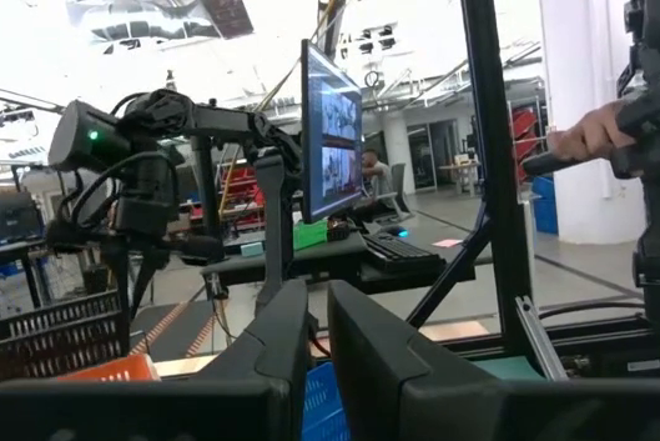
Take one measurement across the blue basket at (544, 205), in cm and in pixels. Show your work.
Actual size ≈ 39.4 cm
Opposite edges: (544, 199), (548, 233)
Size in the image = √((548 − 544)² + (233 − 199)²) = 34 px
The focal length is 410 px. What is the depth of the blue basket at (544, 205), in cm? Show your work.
Depth = focal length × actual size / size in the image = 410 × 39.4 / 34 = 475.1 cm
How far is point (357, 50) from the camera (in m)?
4.966
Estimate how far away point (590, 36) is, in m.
3.360
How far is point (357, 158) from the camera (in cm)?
143.7
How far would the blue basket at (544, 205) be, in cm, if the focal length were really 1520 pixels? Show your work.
Depth = focal length × actual size / size in the image = 1520 × 39.4 / 34 = 1761.4 cm
